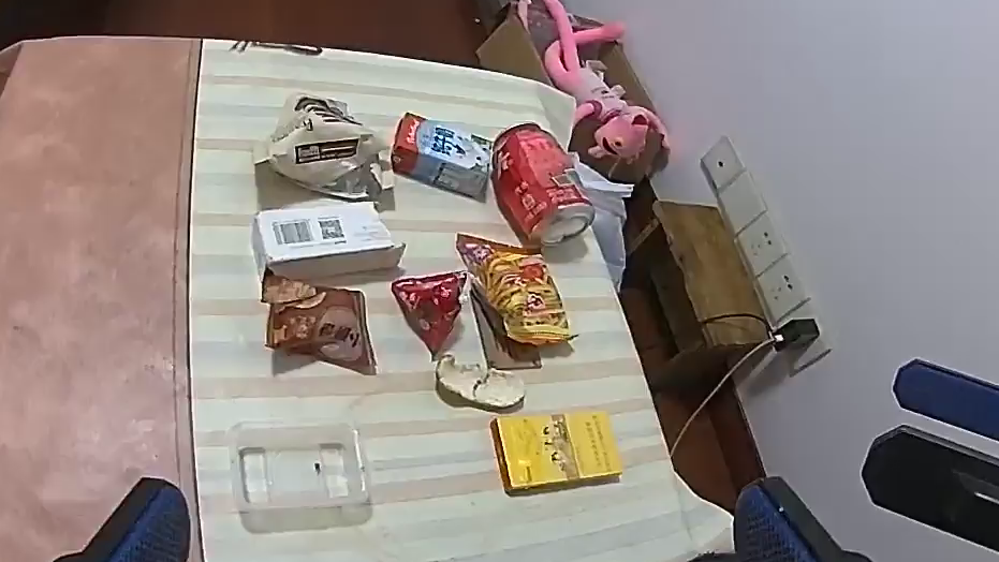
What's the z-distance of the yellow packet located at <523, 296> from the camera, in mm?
525 millimetres.
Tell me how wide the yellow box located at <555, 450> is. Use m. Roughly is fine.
0.06 metres.
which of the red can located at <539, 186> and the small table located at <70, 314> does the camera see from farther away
The red can.
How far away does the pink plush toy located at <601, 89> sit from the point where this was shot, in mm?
1125 millimetres.
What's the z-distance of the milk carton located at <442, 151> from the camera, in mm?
558 millimetres.
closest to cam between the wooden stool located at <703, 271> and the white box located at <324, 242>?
The white box.
